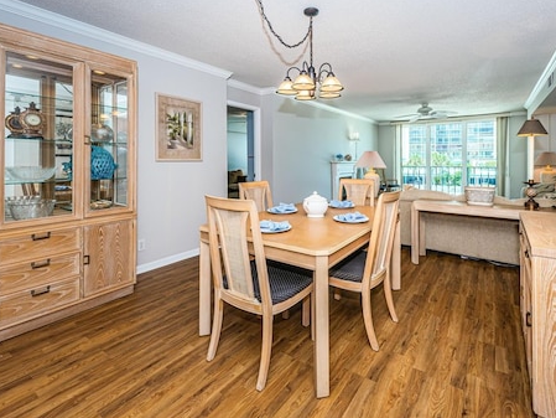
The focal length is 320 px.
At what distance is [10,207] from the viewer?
2.27 metres

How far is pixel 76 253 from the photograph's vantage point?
8.25 feet

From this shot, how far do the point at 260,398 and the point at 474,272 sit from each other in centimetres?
265

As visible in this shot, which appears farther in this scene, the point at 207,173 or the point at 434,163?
the point at 434,163

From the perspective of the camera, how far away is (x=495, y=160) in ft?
23.7

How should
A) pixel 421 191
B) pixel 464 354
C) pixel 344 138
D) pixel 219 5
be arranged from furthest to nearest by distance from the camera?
1. pixel 344 138
2. pixel 421 191
3. pixel 219 5
4. pixel 464 354

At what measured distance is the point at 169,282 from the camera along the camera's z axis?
3.19 m

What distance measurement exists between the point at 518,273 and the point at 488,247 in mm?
374

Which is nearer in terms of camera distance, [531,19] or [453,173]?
[531,19]

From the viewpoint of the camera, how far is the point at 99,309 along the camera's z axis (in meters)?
2.64

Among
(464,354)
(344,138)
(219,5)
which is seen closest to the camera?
(464,354)

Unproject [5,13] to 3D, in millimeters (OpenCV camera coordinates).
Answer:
(-2017, -1466, 2445)

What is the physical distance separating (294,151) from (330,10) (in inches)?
126

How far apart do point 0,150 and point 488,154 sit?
28.8ft

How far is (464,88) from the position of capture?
4.78 m

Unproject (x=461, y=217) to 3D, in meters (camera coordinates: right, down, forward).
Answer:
(2.11, 0.09, 3.49)

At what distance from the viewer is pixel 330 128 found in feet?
21.3

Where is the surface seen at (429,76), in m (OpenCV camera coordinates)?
(2.09, -1.82, 4.12)

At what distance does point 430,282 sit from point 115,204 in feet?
9.70

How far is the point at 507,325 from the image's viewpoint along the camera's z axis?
7.06 feet

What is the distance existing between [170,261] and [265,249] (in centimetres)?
230

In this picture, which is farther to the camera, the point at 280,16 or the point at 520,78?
the point at 520,78

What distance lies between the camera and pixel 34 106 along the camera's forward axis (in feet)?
7.84
